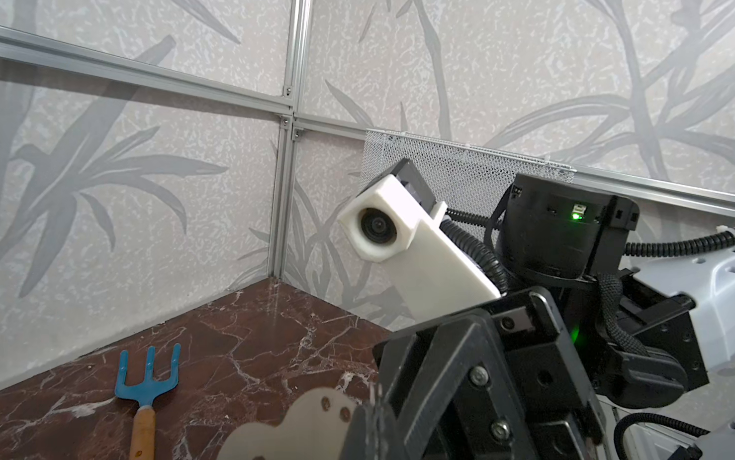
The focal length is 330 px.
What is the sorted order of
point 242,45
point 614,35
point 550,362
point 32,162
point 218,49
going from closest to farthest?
point 550,362 → point 32,162 → point 614,35 → point 218,49 → point 242,45

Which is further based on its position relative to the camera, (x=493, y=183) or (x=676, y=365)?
(x=493, y=183)

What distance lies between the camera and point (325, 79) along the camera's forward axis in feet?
2.513

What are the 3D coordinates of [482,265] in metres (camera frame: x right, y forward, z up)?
(0.061, 0.178, -0.018)

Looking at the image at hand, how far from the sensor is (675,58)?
1.620 ft

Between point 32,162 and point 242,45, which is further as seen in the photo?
point 242,45

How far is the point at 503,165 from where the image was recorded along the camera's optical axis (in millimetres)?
591

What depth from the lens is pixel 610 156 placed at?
0.547 meters

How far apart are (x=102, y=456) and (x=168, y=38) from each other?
544mm

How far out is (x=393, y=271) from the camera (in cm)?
18.3

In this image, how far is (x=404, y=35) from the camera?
0.673 metres

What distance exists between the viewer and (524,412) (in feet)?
0.482

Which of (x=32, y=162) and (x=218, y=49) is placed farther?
(x=218, y=49)

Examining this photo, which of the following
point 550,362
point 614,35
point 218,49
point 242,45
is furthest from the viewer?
point 242,45

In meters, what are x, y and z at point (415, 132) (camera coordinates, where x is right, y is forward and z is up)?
(0.100, 0.690, 0.187)

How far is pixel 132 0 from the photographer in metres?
0.486

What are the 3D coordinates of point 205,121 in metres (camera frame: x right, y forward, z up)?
(-0.303, 0.634, 0.189)

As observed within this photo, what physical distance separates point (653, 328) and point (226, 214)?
718 mm

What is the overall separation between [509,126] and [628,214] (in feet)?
1.484

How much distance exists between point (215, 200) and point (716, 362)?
0.737m

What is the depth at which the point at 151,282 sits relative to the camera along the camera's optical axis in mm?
615

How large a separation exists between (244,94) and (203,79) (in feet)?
0.286

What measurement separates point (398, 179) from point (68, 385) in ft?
1.770
